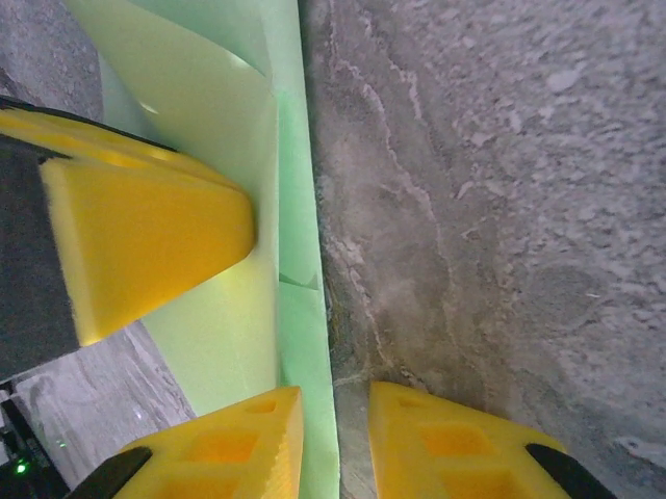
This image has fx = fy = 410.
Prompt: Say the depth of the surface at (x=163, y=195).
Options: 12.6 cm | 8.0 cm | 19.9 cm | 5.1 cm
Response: 8.0 cm

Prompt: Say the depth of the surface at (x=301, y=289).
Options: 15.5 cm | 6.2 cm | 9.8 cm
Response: 9.8 cm

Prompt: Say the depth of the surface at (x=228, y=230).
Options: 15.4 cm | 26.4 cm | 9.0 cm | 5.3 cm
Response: 9.0 cm

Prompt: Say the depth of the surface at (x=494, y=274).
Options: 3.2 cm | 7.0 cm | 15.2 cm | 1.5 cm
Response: 7.0 cm

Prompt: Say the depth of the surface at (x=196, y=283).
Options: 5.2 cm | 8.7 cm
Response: 8.7 cm

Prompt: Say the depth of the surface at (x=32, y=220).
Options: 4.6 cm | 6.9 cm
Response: 6.9 cm

